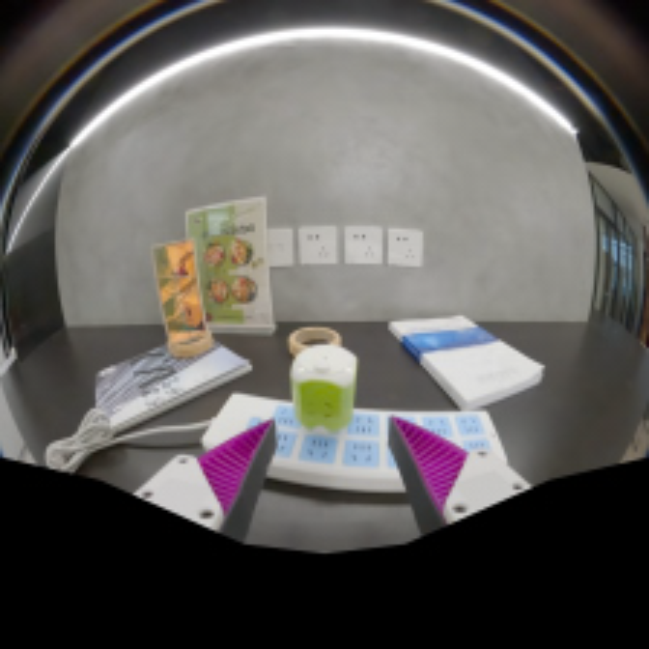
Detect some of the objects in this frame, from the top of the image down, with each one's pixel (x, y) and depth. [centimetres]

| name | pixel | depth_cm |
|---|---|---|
| white wall socket | [279, 241] | 56.5 |
| white wall socket | [363, 244] | 56.3 |
| white wall socket | [317, 244] | 56.7 |
| white wall socket | [404, 244] | 56.0 |
| orange card stand | [175, 268] | 40.4 |
| wooden ring | [299, 340] | 51.7 |
| white blue book | [473, 366] | 37.7 |
| green white plug adapter | [323, 378] | 21.0 |
| white blue book | [149, 383] | 35.4 |
| white power strip | [357, 459] | 21.4 |

